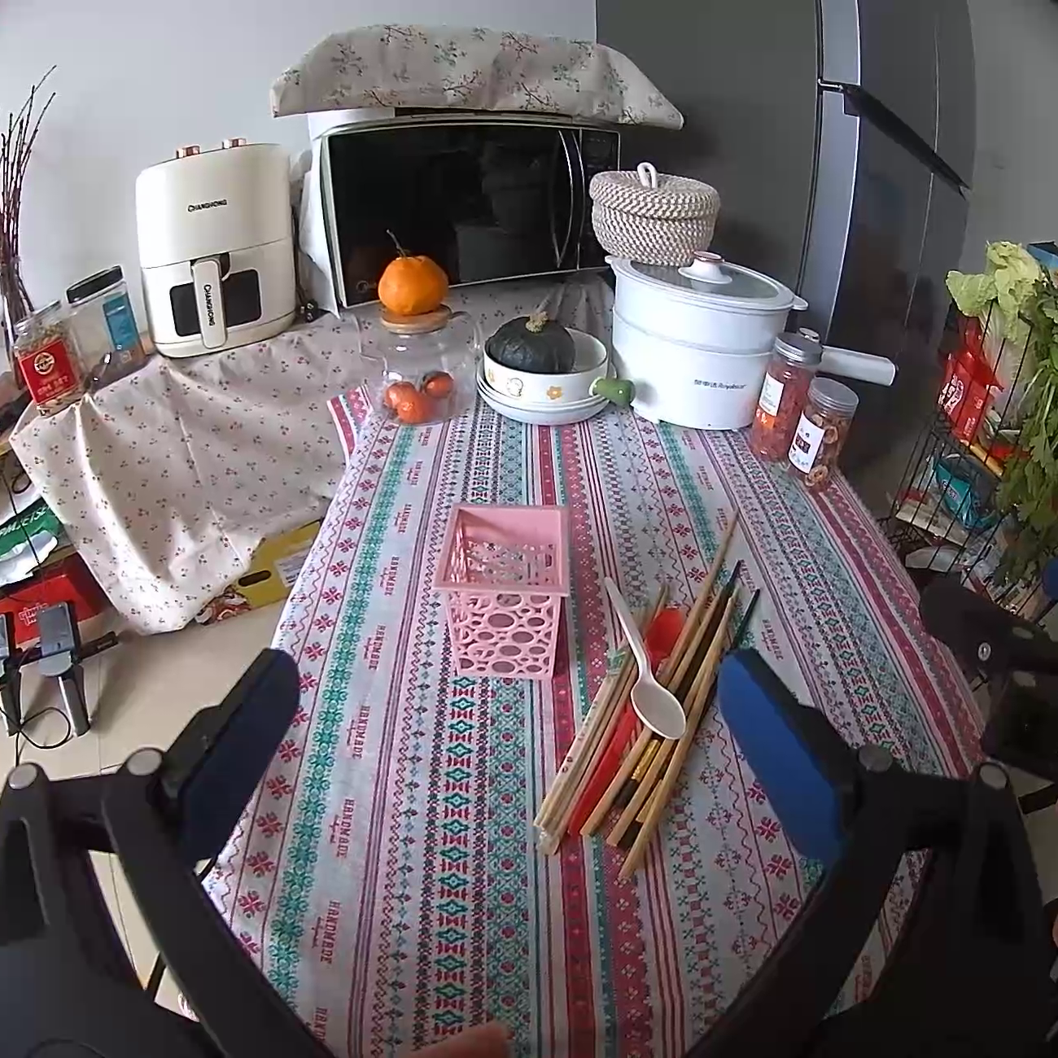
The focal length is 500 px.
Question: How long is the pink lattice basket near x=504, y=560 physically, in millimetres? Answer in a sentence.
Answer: The longest side of the pink lattice basket near x=504, y=560 is approximately 117 millimetres.

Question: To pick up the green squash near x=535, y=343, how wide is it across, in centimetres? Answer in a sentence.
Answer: Measured across, the green squash near x=535, y=343 comes to 10.1 centimetres.

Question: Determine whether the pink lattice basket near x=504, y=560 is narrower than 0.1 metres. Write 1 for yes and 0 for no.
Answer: 1

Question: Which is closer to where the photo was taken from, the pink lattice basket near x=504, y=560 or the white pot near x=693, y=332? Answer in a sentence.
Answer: When the pink lattice basket near x=504, y=560 and the white pot near x=693, y=332 are compared by distance to the camera, the closer is the pink lattice basket.

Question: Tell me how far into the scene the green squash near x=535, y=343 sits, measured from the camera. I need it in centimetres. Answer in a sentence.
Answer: The distance between the lens and the green squash near x=535, y=343 is 54.6 centimetres.

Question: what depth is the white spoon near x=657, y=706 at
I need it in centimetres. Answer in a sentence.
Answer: In this image, the depth of the white spoon near x=657, y=706 is roughly 29.9 centimetres.

